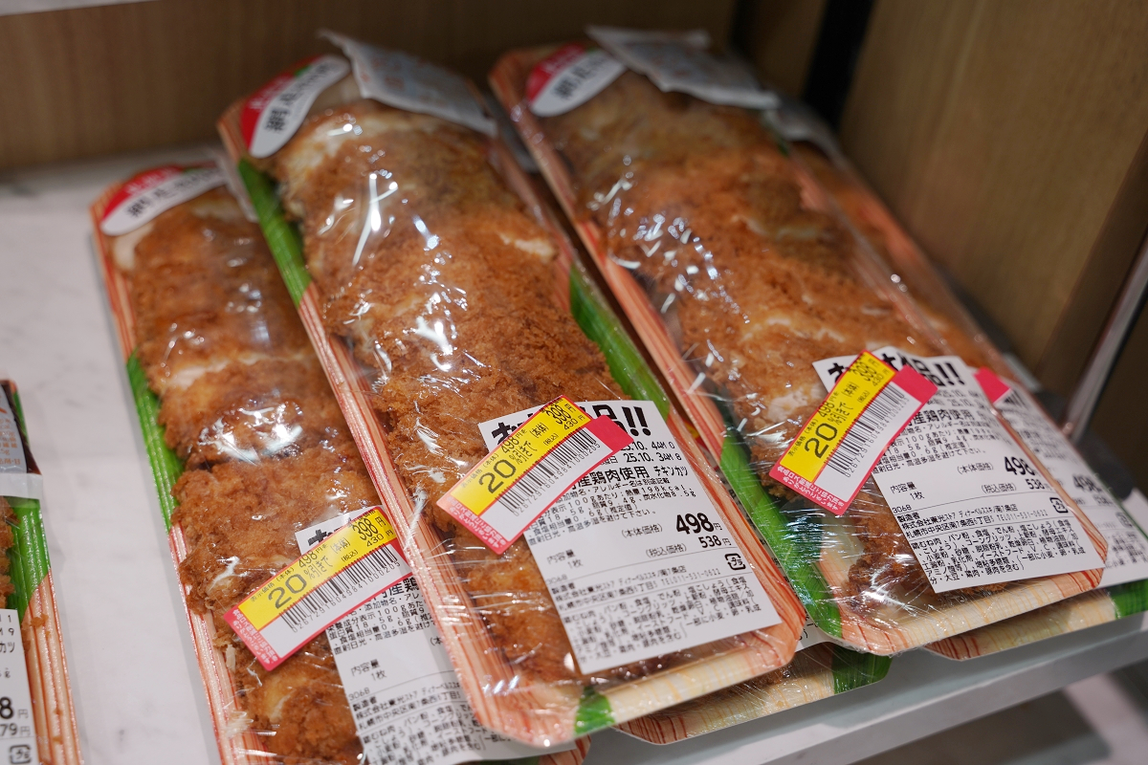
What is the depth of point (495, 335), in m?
0.48
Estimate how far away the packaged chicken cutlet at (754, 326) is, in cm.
53.6
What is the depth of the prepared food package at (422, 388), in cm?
49.9
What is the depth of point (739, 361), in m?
0.52
